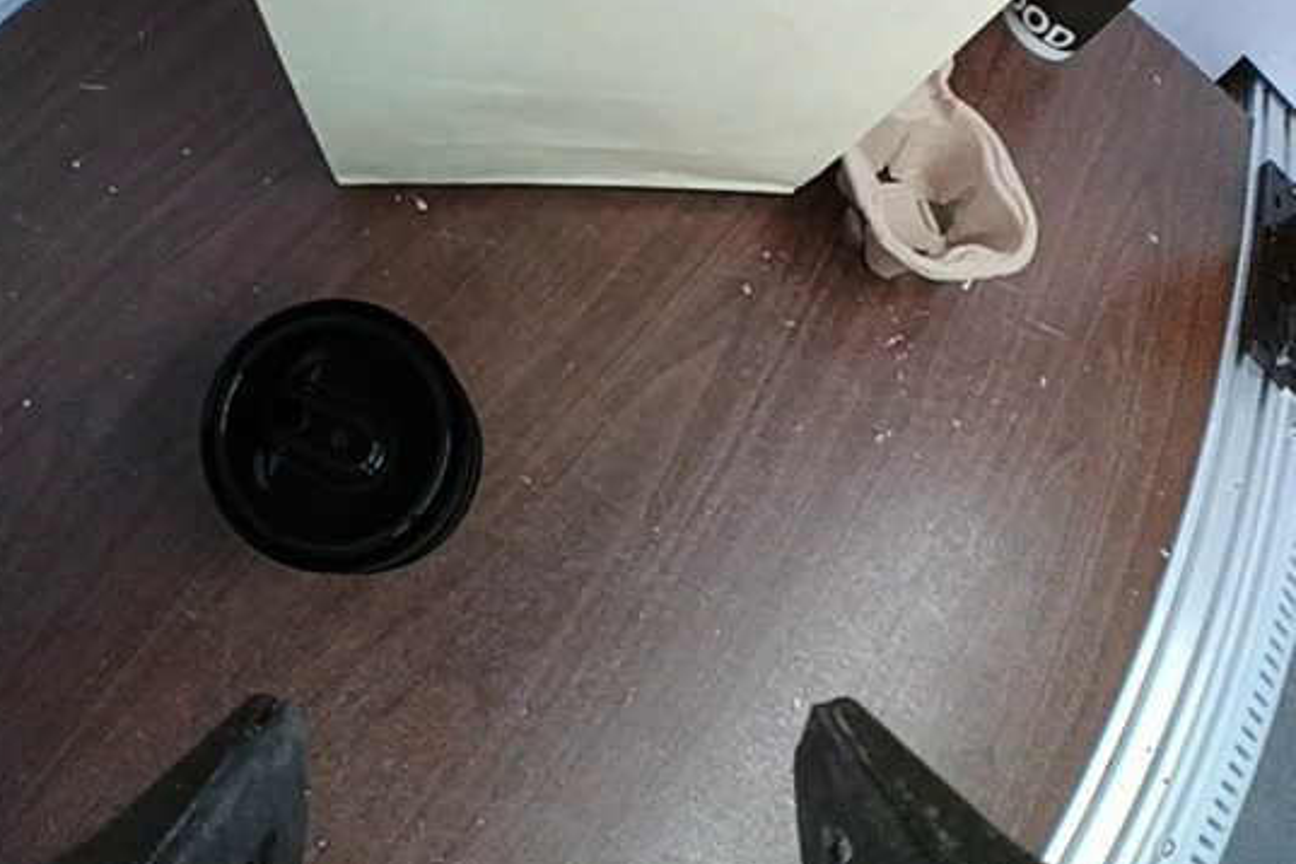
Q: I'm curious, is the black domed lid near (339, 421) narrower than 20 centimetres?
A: yep
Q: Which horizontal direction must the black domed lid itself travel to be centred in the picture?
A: right
